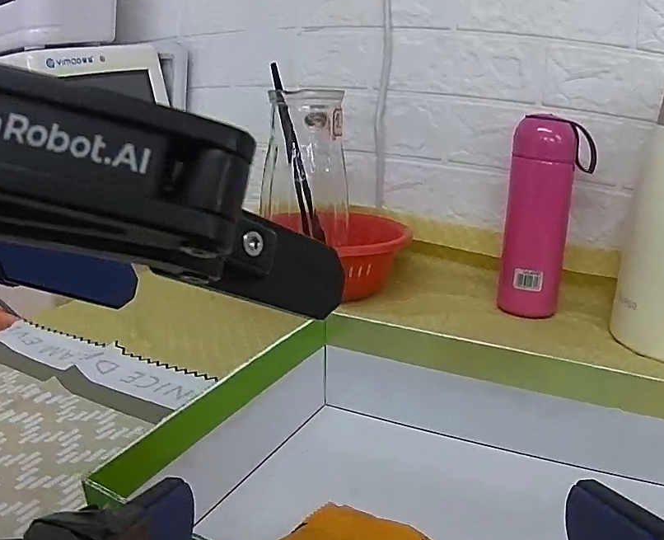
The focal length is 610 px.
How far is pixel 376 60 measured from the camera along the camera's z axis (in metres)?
0.69

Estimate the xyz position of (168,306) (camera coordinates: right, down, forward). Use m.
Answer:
(-0.161, 0.033, 0.592)

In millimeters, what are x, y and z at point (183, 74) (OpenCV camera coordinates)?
(-208, -273, 809)

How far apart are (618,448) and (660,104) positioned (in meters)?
0.40

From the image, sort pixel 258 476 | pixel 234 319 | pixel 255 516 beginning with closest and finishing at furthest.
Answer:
pixel 255 516 < pixel 258 476 < pixel 234 319

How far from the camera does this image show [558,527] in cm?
28.6

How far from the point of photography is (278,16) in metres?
0.73

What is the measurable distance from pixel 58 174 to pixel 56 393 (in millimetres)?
389

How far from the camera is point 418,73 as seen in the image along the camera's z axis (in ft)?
2.19

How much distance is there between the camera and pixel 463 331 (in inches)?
21.66

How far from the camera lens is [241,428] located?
0.32 meters

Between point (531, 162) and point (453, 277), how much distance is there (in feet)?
0.54

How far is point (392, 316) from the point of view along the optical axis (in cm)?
57.0

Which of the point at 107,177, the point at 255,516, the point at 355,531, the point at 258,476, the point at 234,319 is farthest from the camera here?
the point at 234,319

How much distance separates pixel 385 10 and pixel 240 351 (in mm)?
425

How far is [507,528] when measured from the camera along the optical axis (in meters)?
0.29

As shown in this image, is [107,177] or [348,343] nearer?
[107,177]

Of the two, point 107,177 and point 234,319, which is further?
point 234,319

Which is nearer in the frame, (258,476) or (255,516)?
(255,516)

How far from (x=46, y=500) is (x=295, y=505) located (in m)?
0.14

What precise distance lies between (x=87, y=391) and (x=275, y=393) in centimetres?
16.6

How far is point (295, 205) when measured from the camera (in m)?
0.64

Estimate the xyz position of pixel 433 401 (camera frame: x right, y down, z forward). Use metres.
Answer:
(0.062, 0.080, 0.367)
